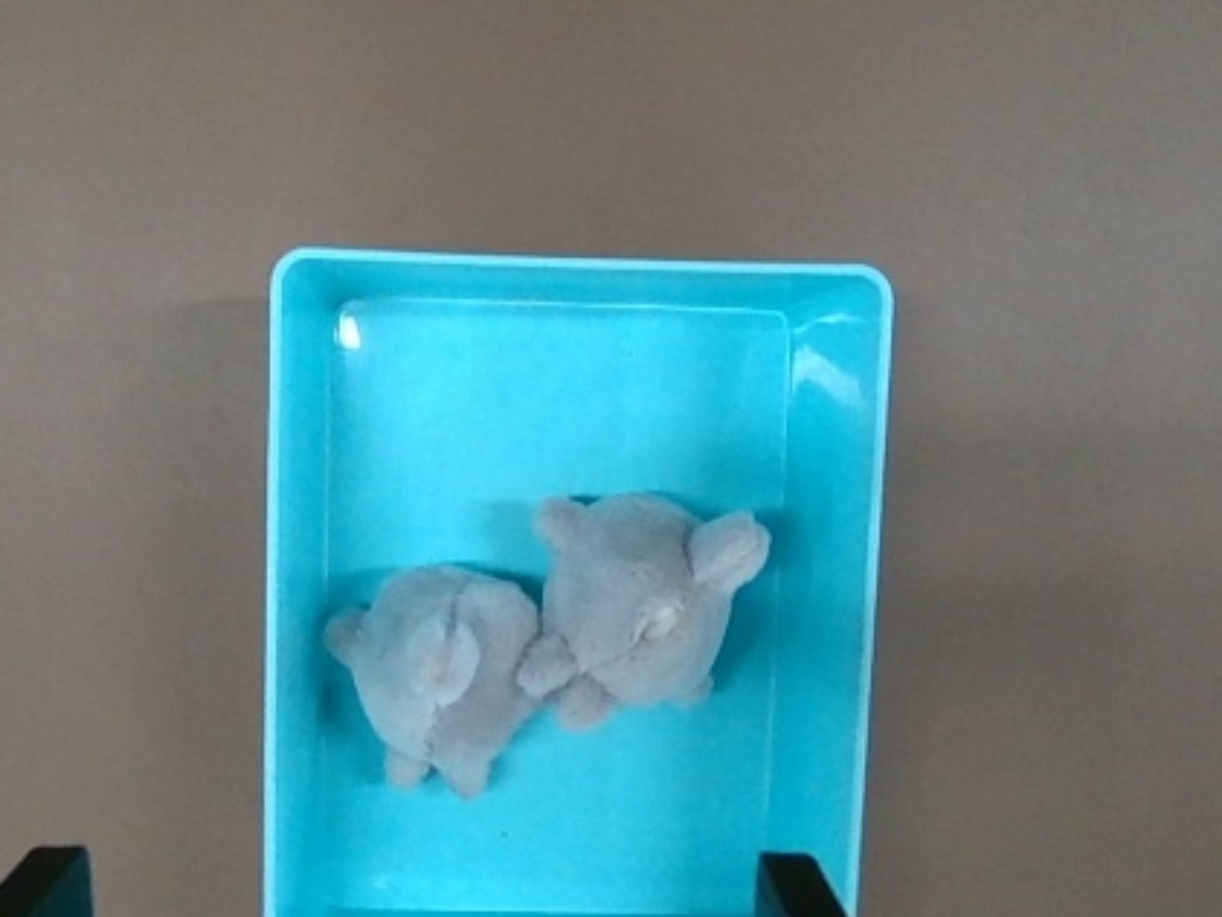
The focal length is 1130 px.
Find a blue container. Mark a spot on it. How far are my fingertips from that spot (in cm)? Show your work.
Where the fingertips would meet: at (423, 916), depth ~ 16.4 cm
Blue container: at (547, 407), depth ~ 54.2 cm
Forward = object depth - fingertip depth = 54.2 - 16.4 = 37.8 cm
Right of the fingertips ~ 3.6 cm
Down from the fingertips ~ -10.2 cm
Distance = sqrt(forward**2 + right**2 + down**2) = sqrt(37.8**2 + 3.6**2 + (-10.2)**2) = 39.3 cm
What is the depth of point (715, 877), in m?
0.56
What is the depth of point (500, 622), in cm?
48.5
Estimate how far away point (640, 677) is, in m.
0.48
